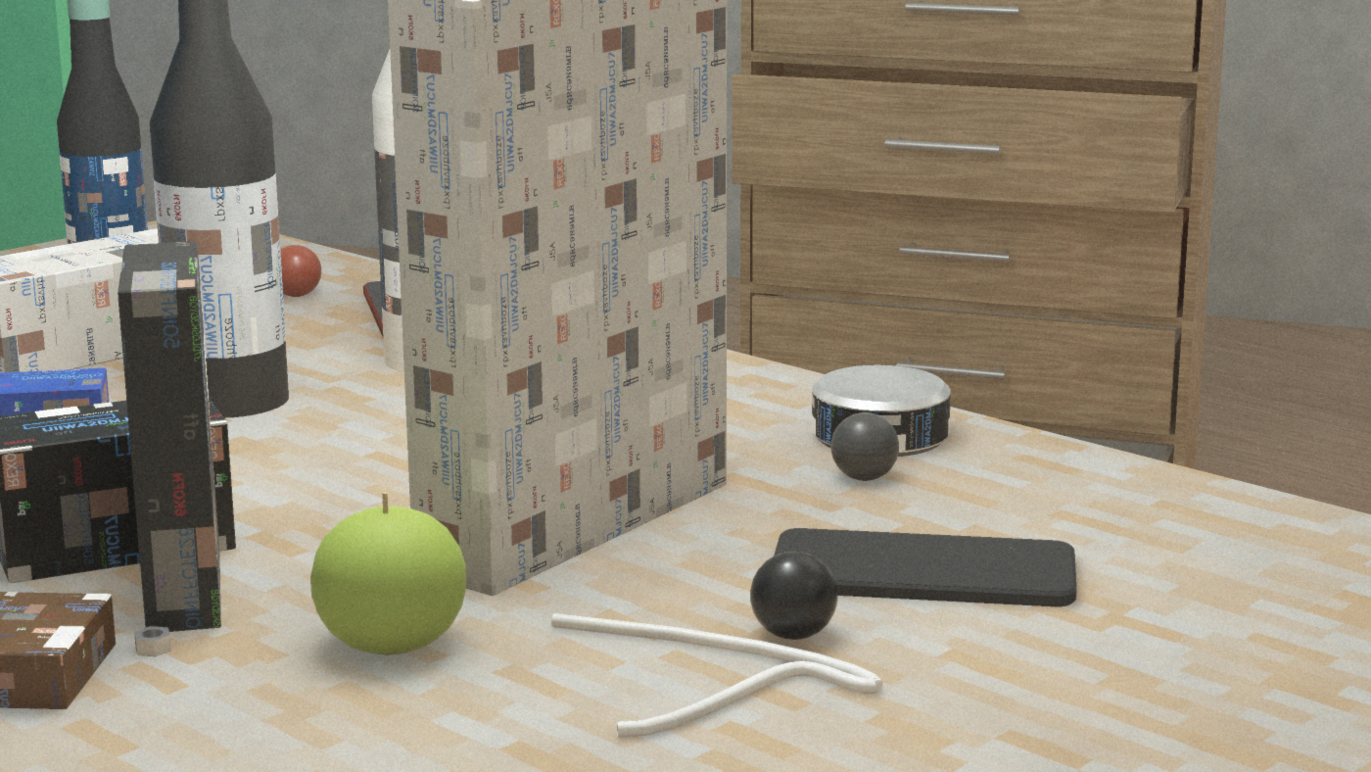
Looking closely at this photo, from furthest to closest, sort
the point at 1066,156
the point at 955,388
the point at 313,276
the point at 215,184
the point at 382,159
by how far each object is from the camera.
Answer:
1. the point at 955,388
2. the point at 1066,156
3. the point at 313,276
4. the point at 382,159
5. the point at 215,184

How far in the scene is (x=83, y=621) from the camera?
41.02 inches

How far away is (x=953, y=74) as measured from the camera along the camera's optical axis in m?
3.009

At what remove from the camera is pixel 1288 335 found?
395.8 centimetres

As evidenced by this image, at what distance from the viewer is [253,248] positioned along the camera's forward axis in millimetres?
1402

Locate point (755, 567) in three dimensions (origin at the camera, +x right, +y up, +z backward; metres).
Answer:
(0.037, -0.096, -1.176)

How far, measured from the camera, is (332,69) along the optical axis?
14.867 ft

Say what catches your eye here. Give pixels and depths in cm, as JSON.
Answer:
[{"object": "can", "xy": [887, 399], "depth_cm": 134.0}, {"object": "box", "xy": [170, 435], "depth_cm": 106.9}]

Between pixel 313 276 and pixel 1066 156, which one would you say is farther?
pixel 1066 156

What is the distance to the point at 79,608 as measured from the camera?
41.60 inches

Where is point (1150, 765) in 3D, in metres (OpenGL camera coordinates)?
(0.200, -0.163, -0.957)

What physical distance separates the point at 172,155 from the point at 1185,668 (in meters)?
0.699

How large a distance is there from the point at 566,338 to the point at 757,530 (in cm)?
16.4

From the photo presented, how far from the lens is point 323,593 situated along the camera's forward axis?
3.432 feet

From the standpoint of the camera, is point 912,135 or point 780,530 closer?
point 780,530

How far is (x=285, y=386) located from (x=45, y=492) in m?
0.312

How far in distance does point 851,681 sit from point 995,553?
0.575ft

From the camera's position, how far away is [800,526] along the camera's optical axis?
123.3 cm
